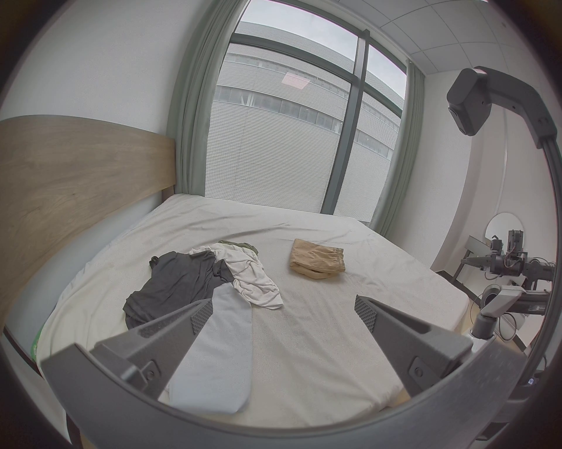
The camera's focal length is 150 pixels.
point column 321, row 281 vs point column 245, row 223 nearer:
point column 321, row 281
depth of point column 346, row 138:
1424 millimetres
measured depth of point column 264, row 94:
1150 millimetres
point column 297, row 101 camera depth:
1242 millimetres
